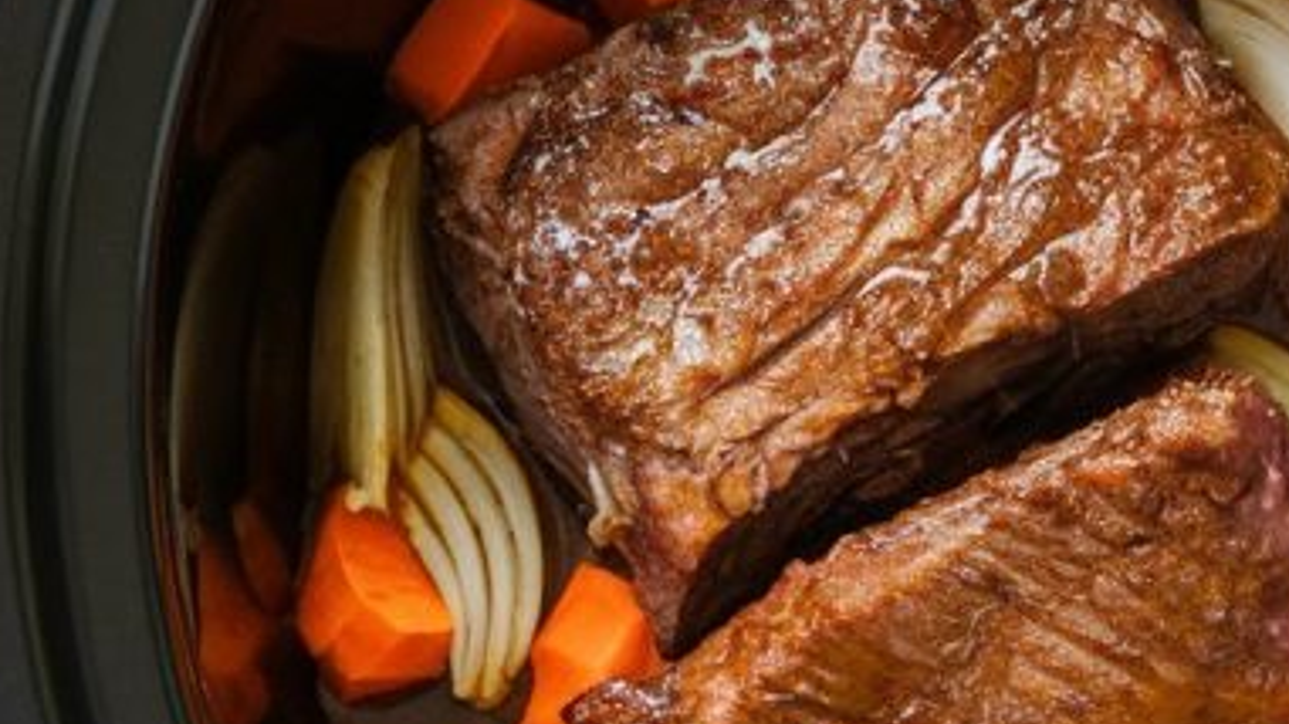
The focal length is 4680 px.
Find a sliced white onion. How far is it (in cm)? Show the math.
Position in the image: (373, 326)
Endpoints: (356, 499), (390, 140)
Size in pixels = √((390 − 356)² + (499 − 140)²) = 361 px
Physical size ≈ 6.4 cm
Depth = focal length × physical size ÷ size in pixels = 4680 × 6.4 ÷ 361 = 83.0 cm
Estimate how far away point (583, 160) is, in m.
0.812
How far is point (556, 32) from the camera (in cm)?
83.5
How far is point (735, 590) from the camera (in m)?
0.828
